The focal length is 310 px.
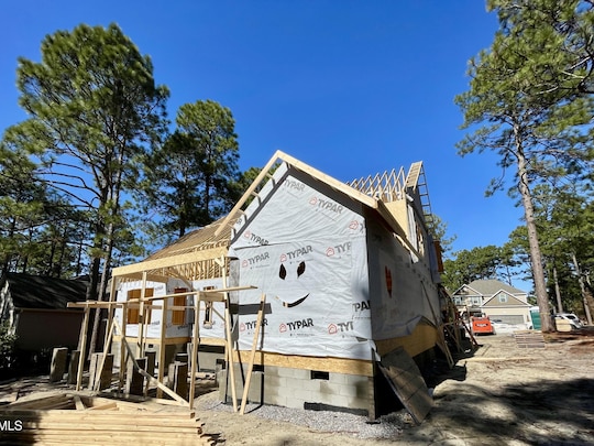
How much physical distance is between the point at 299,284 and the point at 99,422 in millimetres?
5018

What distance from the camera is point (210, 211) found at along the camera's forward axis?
965 inches

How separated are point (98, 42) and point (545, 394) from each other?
22905 millimetres

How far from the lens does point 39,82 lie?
15331 mm

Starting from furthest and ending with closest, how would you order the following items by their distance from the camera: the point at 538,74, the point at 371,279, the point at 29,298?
the point at 29,298 → the point at 538,74 → the point at 371,279

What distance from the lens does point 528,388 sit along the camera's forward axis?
8815 mm

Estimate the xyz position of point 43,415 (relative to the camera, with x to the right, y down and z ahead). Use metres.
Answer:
(-4.92, 3.73, 5.77)

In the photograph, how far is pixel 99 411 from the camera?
19.5ft

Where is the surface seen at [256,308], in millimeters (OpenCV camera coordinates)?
(-1157, 2442, 8814)

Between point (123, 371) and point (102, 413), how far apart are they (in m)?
4.96

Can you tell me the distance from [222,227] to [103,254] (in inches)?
351

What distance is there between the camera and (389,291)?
28.8 ft

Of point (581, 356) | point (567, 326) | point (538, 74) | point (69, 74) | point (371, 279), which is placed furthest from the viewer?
point (567, 326)

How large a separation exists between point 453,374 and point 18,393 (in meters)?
15.0

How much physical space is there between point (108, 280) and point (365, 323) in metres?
16.9

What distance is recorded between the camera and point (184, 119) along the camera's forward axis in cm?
2476

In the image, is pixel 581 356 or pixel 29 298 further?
pixel 29 298

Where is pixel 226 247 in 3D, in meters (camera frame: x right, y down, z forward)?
(-2.43, 0.83, 10.50)

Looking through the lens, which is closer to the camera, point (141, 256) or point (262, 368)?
point (262, 368)

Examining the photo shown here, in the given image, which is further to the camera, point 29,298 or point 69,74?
point 29,298

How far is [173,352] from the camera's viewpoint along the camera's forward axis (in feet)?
44.8

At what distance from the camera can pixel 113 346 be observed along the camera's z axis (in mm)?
16850

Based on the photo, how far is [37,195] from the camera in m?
19.5
